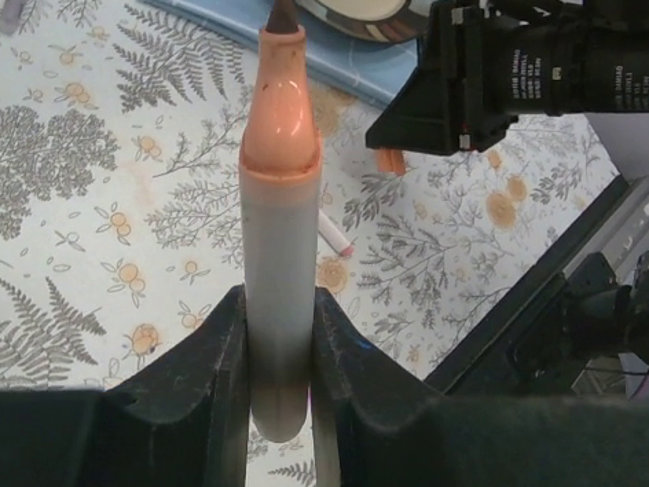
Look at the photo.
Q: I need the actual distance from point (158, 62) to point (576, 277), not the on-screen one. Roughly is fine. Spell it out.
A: Forty-six centimetres
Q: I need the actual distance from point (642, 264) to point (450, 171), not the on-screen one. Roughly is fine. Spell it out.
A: Eighteen centimetres
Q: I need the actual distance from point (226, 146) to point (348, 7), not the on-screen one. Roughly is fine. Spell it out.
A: Twenty centimetres
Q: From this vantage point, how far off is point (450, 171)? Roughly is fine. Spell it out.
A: Fifty-three centimetres
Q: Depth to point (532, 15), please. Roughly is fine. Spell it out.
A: Thirty-four centimetres
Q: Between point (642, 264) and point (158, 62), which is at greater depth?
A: Point (642, 264)
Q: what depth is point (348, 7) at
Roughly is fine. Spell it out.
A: Fifty centimetres
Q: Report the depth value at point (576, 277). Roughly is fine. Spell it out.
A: Fifty-eight centimetres
